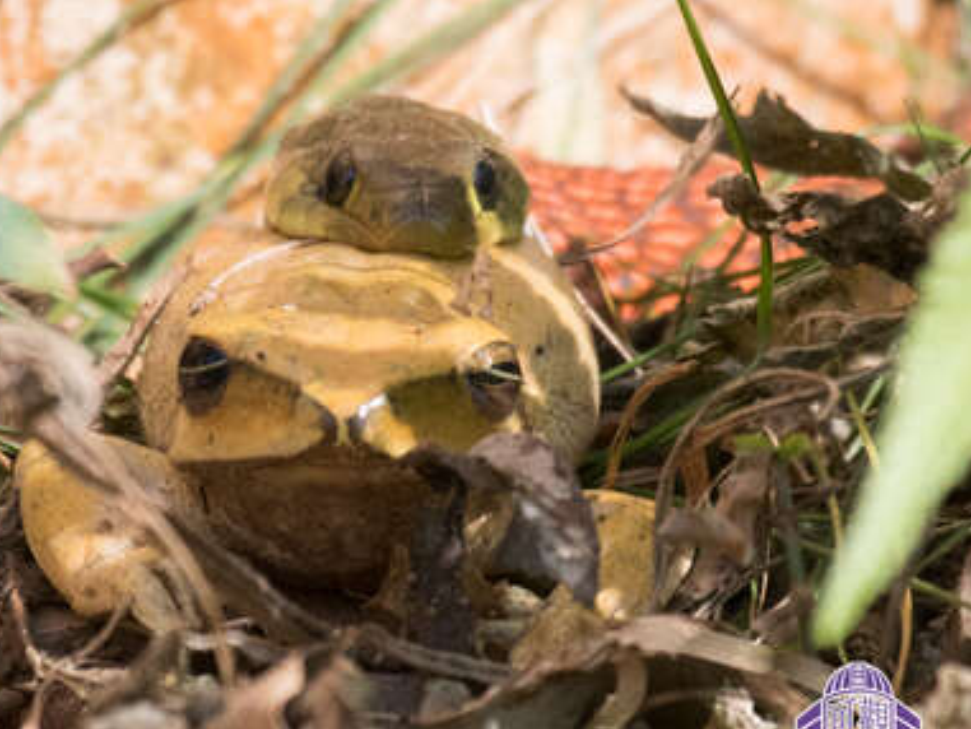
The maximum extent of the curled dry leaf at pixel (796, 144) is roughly 45 millimetres.
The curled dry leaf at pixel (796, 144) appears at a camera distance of 314 millimetres.
